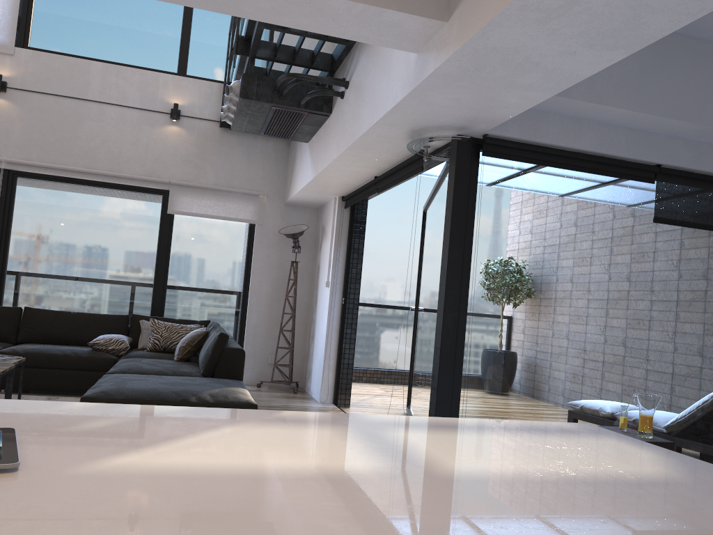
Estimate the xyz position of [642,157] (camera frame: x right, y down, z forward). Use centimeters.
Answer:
(179, -75, 387)

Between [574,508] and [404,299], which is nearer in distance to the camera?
[574,508]

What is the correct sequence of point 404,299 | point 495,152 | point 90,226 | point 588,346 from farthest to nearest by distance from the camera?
point 404,299
point 90,226
point 588,346
point 495,152

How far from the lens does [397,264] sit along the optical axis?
4442 cm

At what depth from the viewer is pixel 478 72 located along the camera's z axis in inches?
107

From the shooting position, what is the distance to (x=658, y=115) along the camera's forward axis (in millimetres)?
3601

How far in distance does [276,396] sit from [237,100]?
293cm

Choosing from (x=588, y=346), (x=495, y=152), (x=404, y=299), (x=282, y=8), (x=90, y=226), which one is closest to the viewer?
(x=282, y=8)

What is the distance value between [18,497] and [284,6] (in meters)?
2.35

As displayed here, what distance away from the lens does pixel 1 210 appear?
626cm

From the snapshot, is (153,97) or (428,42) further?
(153,97)

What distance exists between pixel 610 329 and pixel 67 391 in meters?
4.33

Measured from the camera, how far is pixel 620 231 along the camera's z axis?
13.2 feet

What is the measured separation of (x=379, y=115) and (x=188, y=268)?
3895 mm

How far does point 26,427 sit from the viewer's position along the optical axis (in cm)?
112

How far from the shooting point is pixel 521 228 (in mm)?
3824

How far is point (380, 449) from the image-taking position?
1197 millimetres

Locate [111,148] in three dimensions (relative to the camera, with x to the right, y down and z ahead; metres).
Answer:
(-2.59, -1.36, 6.53)

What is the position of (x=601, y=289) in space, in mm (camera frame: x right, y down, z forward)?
(1573, 80, 3969)

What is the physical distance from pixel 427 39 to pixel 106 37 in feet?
16.6

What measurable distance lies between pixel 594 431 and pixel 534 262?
232 cm

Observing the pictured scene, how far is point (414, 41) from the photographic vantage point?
9.37 feet

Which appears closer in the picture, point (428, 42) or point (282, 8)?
point (282, 8)
